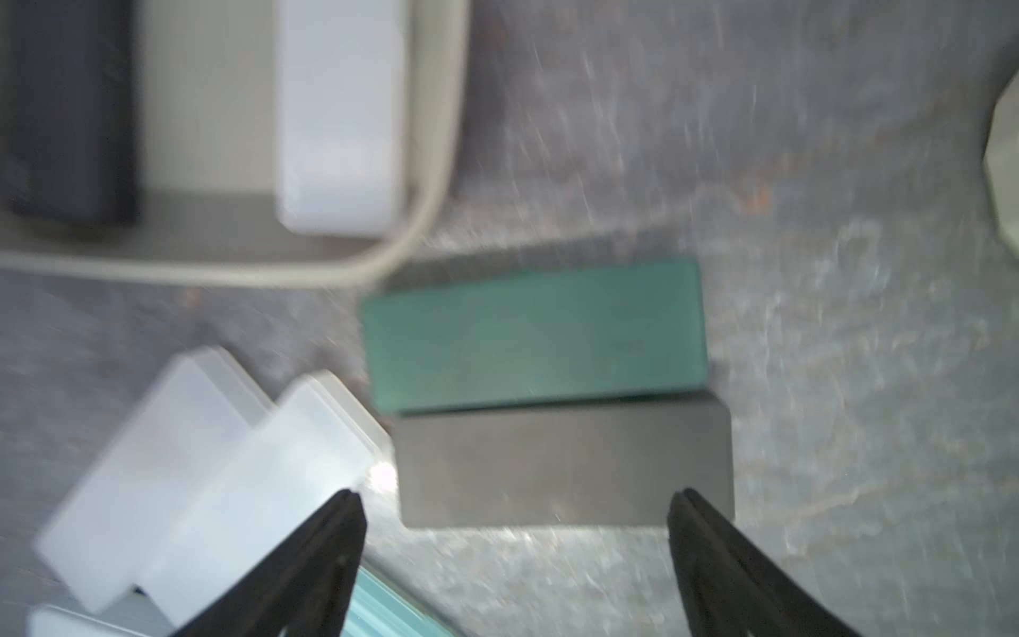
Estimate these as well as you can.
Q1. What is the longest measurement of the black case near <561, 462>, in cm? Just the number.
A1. 18.7

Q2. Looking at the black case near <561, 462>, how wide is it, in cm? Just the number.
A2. 6.5

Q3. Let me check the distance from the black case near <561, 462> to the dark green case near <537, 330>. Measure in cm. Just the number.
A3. 7.0

